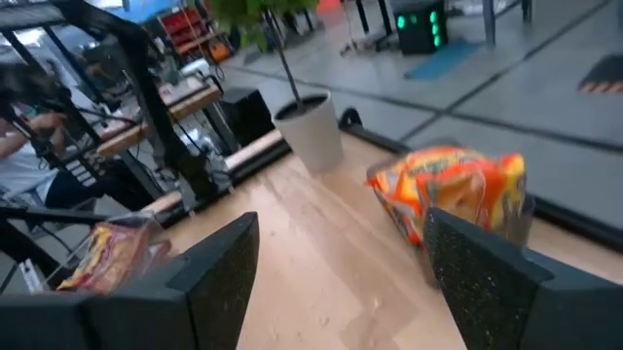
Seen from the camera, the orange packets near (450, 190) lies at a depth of 0.30 metres.
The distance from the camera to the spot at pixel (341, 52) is 5.14 metres.
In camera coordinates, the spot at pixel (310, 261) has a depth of 0.50 metres.
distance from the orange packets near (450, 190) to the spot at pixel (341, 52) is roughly 5.25 metres
